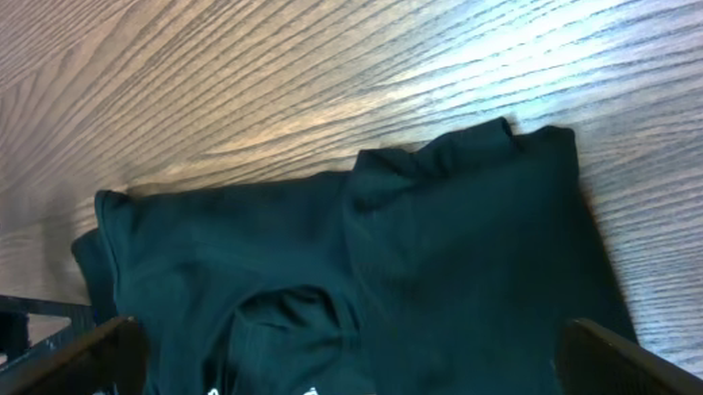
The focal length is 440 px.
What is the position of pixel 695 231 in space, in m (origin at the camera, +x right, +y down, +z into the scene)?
(0.154, 0.015, 0.196)

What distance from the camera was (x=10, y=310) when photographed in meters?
0.28

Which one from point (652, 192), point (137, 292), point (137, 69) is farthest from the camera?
point (137, 69)

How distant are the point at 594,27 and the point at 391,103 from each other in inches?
4.07

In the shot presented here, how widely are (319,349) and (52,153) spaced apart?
304 millimetres

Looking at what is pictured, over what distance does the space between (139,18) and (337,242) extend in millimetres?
223

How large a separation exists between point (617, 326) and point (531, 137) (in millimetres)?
98

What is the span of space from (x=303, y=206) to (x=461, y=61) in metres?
0.12

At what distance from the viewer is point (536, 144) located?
20.6cm

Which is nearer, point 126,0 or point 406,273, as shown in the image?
point 406,273

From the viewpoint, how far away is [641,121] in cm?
19.5

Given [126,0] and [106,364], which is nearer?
[106,364]

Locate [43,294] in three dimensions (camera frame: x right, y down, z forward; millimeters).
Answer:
(-307, 96, 438)

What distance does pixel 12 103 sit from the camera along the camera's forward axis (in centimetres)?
39.8

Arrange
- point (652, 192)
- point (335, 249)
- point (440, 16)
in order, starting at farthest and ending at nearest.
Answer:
point (335, 249), point (440, 16), point (652, 192)

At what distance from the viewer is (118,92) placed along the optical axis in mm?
335

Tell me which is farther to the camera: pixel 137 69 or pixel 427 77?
pixel 137 69

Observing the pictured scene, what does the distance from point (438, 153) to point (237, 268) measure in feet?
0.45

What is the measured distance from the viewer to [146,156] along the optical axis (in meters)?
0.34

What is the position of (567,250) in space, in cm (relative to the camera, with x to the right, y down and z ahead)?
(10.0, 2.5, 20.4)

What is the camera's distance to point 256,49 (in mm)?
274

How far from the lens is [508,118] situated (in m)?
0.22

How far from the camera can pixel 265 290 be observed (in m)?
0.27
